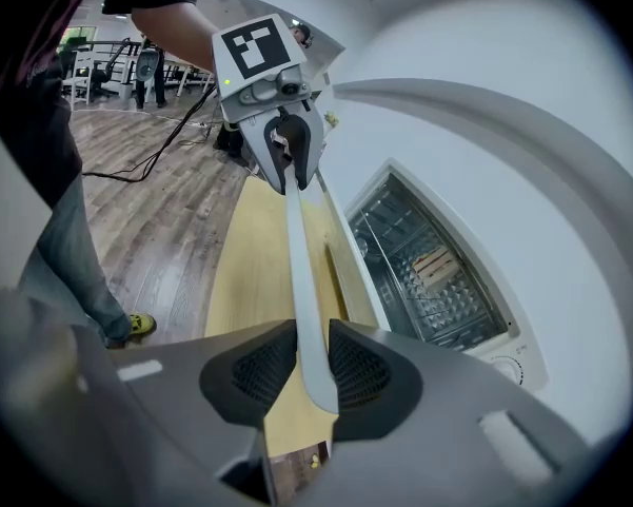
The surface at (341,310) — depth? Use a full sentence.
The z-distance from the camera to the surface at (341,310) is 342mm.
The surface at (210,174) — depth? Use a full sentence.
The z-distance from the camera to the surface at (210,174) is 1323mm.
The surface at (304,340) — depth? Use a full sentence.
The z-distance from the camera to the surface at (304,340) is 105mm.
